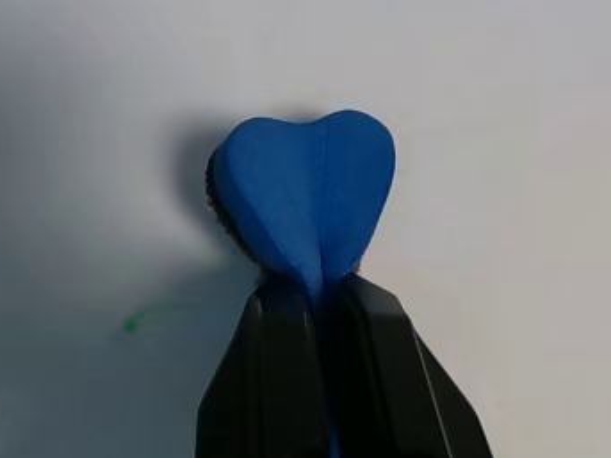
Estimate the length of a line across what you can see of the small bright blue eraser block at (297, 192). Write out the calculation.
Real size ≈ 3.9 cm
Endpoints: (251, 258), (355, 110)
Size in pixels = sqrt((355 - 251)^2 + (258 - 110)^2) = 181 px
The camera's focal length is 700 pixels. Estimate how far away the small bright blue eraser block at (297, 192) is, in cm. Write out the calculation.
Depth = focal length * real size / size in pixels = 700 * 3.9 / 181 = 15.1 cm
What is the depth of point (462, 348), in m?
0.177
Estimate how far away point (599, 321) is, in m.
0.173
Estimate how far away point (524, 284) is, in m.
0.176
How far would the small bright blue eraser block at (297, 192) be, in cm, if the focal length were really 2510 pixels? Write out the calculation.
Depth = focal length * real size / size in pixels = 2510 * 3.9 / 181 = 54.1 cm
